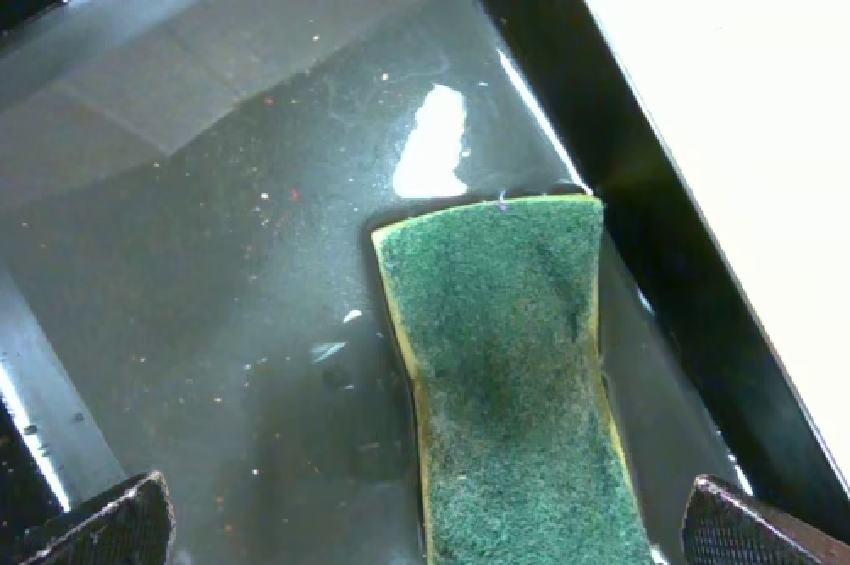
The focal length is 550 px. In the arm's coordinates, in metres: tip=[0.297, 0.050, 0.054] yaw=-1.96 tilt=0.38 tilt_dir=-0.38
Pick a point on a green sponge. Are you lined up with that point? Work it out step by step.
Green sponge: pixel (488, 264)
Spot straight below the gripper: (425, 442)
Offset right in the picture ~ 0.014 m
Offset up in the picture ~ 0.042 m
Picture right, in the arm's axes = (cos(yaw), sin(yaw)) = (cos(-1.96), sin(-1.96)) = (-0.379, -0.925)
Picture up, in the arm's axes = (-sin(yaw), cos(yaw)) = (0.925, -0.379)
Move = offset right * picture right + offset up * picture up = 0.014 * (-0.379, -0.925) + 0.042 * (0.925, -0.379) = (0.034, -0.029) m
New position = tip + move = (0.297, 0.050) + (0.034, -0.029) = (0.331, 0.021) m
Distance to move = sqrt(0.034**2 + (-0.029)**2) = 0.045 m
Lined up (within 0.02 m)? 0.045 >= 0.02, so no
